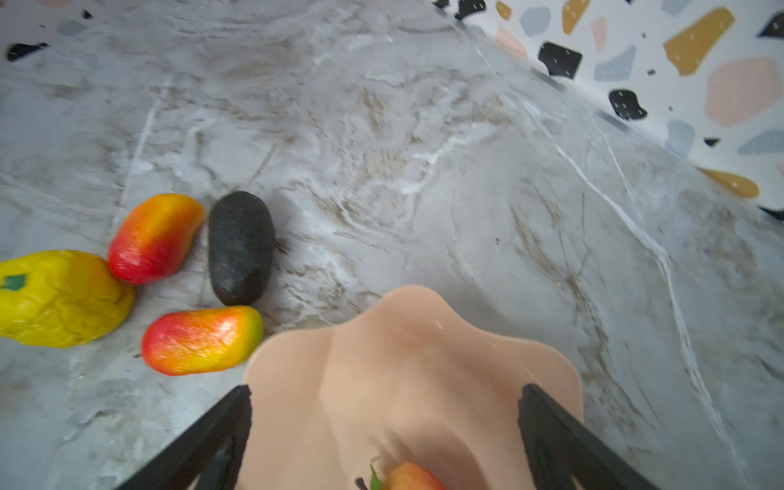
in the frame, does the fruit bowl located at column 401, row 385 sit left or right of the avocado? Right.
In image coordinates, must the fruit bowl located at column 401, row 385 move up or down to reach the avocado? Up.
